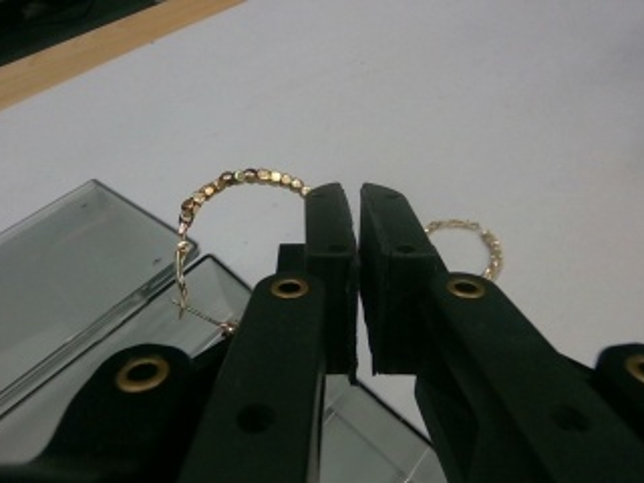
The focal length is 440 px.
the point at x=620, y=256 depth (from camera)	0.229 m
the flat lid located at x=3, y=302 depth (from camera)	0.216 m
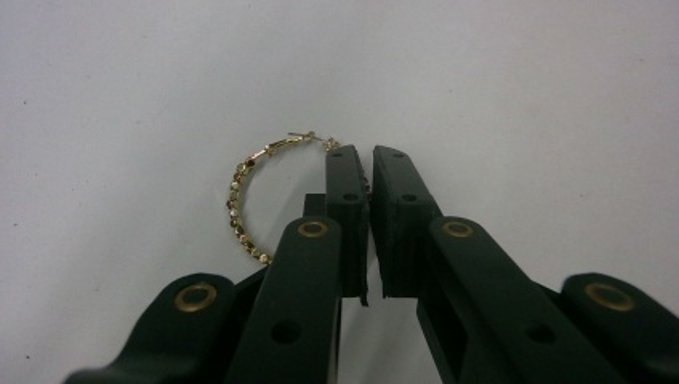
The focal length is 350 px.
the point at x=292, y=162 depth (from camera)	0.112 m
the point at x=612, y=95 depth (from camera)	0.115 m
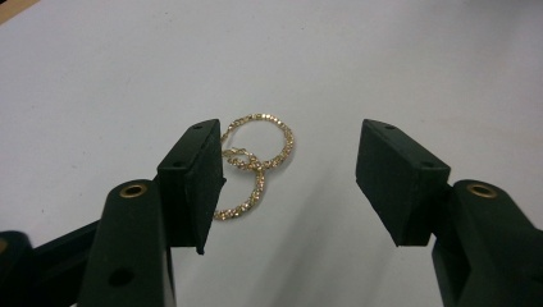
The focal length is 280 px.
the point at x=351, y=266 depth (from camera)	0.131 m
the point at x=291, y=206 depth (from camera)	0.149 m
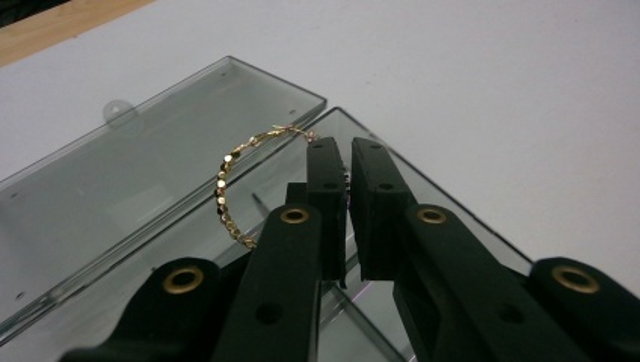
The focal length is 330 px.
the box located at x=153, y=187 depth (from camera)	0.206 m
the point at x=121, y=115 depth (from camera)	0.231 m
